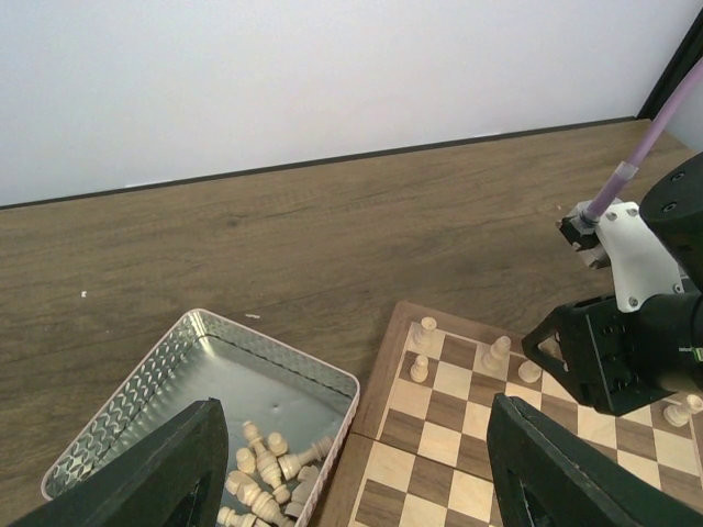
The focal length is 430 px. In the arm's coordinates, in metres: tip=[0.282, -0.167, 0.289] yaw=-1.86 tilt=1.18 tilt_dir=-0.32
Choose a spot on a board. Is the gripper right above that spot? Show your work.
Board: at (413, 466)
Spot straight below the gripper: below the picture
Gap right in the picture ≈ 0.056 m
Gap up in the picture ≈ 0.071 m
Picture right, in the arm's axes = (cos(yaw), sin(yaw)) = (cos(-1.86), sin(-1.86)) = (-0.285, -0.958)
Picture up, in the arm's axes = (-sin(yaw), cos(yaw)) = (0.958, -0.285)
Move = gap right × picture right + gap up × picture up = 0.056 × (-0.285, -0.958) + 0.071 × (0.958, -0.285) = (0.052, -0.074) m
Target = tip + move = (0.282, -0.167) + (0.052, -0.074) = (0.334, -0.241) m
Distance to move = √(0.052² + (-0.074)²) = 0.090 m
Lined up (within 0.02 m)? 0.090 ≥ 0.02, so no
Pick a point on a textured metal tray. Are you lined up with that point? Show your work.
Textured metal tray: at (269, 384)
Spot straight below the gripper: below the picture
Gap right in the picture ≈ -0.065 m
Gap up in the picture ≈ 0.148 m
Picture right, in the arm's axes = (cos(yaw), sin(yaw)) = (cos(-1.86), sin(-1.86)) = (-0.285, -0.958)
Picture up, in the arm's axes = (-sin(yaw), cos(yaw)) = (0.958, -0.285)
Move = gap right × picture right + gap up × picture up = -0.065 × (-0.285, -0.958) + 0.148 × (0.958, -0.285) = (0.160, 0.020) m
Target = tip + move = (0.282, -0.167) + (0.160, 0.020) = (0.442, -0.147) m
Distance to move = √(0.160² + 0.020²) = 0.161 m
Lined up (within 0.02 m)? 0.161 ≥ 0.02, so no
